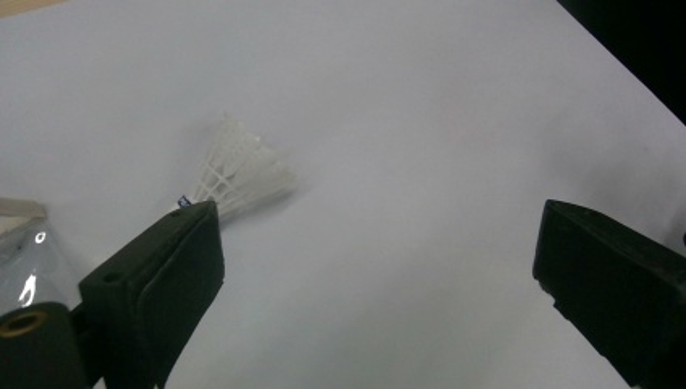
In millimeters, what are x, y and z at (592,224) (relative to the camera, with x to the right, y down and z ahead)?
(54, 6, 75)

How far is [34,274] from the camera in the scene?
19.8 cm

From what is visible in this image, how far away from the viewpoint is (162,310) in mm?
66

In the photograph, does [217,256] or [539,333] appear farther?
[539,333]

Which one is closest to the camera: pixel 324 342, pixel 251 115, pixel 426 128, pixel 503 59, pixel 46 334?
pixel 46 334

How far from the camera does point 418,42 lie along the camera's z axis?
1.127 feet

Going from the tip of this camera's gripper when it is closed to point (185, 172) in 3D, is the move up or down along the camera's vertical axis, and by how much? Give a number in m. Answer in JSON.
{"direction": "up", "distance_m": 0.023}

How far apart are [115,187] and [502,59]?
1.220 ft

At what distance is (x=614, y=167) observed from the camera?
35.5 cm

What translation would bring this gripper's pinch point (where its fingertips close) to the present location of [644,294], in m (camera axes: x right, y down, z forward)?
(0.045, 0.011, -0.051)

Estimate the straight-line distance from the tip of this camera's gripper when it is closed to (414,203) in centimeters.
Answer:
17.4

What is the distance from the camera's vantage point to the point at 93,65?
24.8 centimetres

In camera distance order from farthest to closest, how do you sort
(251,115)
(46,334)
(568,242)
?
1. (251,115)
2. (568,242)
3. (46,334)

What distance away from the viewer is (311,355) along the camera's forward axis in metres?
0.223

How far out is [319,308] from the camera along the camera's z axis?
0.769ft

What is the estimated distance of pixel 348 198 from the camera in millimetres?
267

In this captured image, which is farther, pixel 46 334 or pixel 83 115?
pixel 83 115

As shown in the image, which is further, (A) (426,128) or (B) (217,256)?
(A) (426,128)

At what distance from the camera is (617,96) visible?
0.396m

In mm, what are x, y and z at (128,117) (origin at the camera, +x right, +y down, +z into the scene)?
(-150, -54, 243)

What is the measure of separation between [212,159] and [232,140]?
0.018 meters

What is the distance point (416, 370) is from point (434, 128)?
0.195 m

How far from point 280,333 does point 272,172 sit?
0.102m

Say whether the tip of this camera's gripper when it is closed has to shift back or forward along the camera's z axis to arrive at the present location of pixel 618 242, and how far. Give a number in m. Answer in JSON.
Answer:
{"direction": "back", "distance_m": 0.044}

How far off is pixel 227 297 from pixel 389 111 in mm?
197

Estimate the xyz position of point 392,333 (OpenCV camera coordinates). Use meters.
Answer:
(0.034, 0.095, 0.242)

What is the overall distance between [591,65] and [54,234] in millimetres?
529
